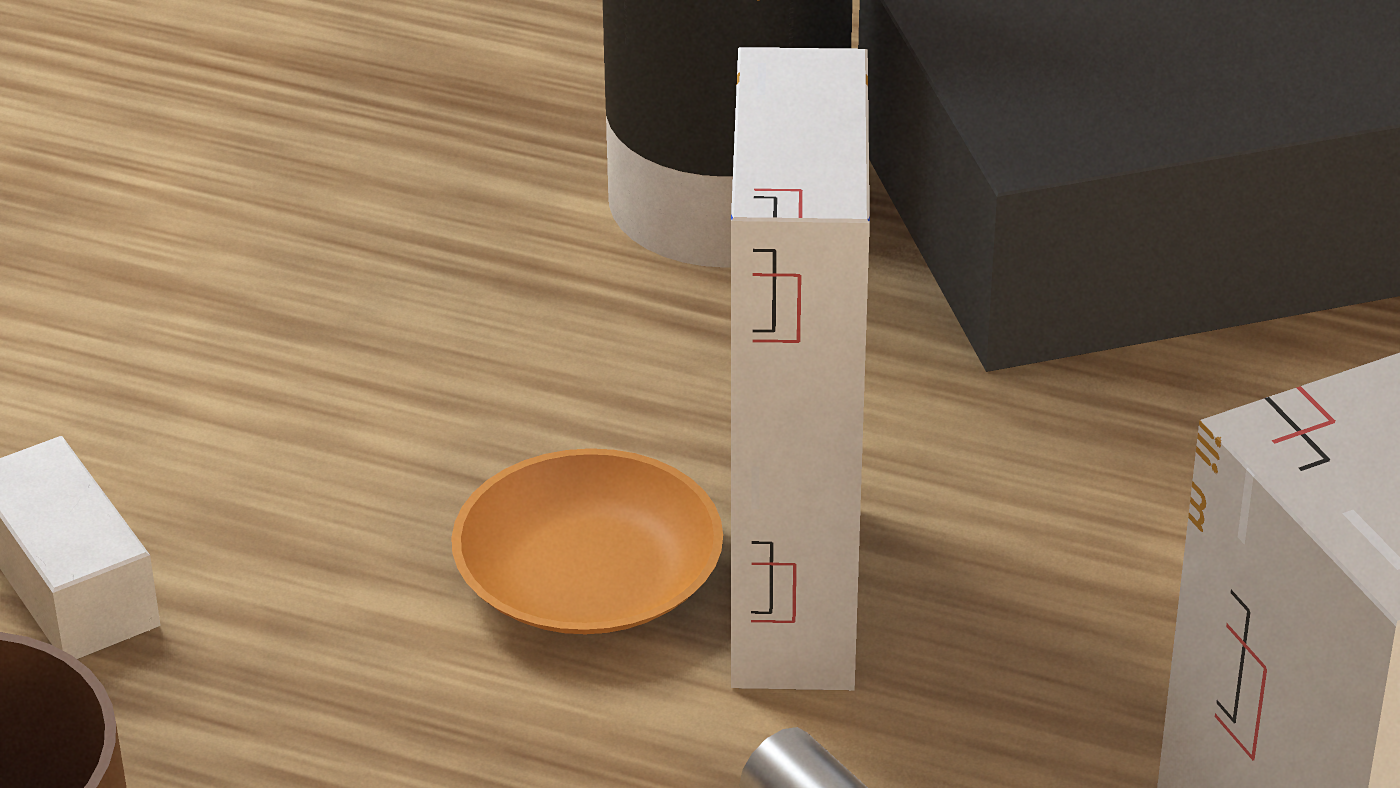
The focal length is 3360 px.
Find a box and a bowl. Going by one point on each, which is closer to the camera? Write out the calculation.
Box: at (798, 364), depth ≈ 95.3 cm
Bowl: at (587, 540), depth ≈ 108.3 cm
Comparison: 95.3 < 108.3
Closer to the camera: box
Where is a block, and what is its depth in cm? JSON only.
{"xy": [72, 552], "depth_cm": 103.9}
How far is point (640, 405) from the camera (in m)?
1.143
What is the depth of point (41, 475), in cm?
106.7
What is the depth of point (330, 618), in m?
1.062
